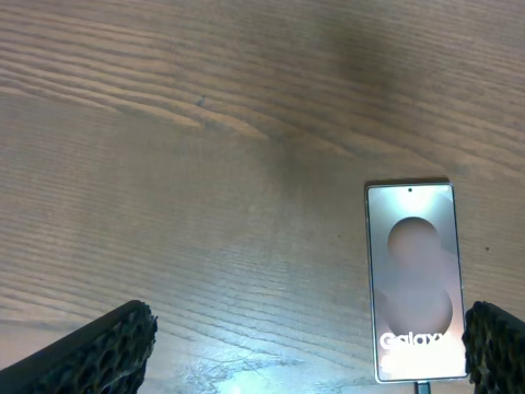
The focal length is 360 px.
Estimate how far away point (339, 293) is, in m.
0.302
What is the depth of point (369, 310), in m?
0.301
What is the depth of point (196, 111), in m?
0.318
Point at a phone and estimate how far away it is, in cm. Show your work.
Position in the image: (410, 207)
Edge pixels: (369, 284), (459, 278)
Span in pixels = √((459 - 369)² + (284 - 278)²) = 90 px
Physical span ≈ 7.6 cm
Depth = focal length · physical span / span in pixels = 360 · 7.6 / 90 = 30.4 cm
